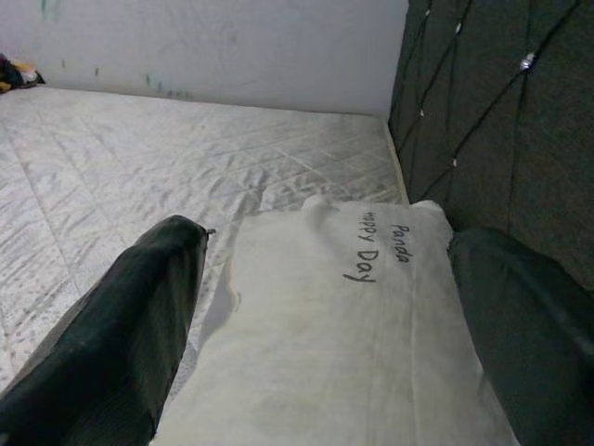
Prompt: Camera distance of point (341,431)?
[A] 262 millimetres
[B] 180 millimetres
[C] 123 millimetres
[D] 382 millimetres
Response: A

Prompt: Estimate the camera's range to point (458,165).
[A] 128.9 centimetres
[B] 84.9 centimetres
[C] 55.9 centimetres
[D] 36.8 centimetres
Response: C

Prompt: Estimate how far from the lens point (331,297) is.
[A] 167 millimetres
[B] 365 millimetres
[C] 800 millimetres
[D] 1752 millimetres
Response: B

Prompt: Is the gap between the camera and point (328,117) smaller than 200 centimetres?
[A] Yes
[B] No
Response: A

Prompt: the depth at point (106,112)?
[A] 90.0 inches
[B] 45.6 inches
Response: B

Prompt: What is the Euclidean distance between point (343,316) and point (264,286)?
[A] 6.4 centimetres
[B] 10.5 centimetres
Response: B

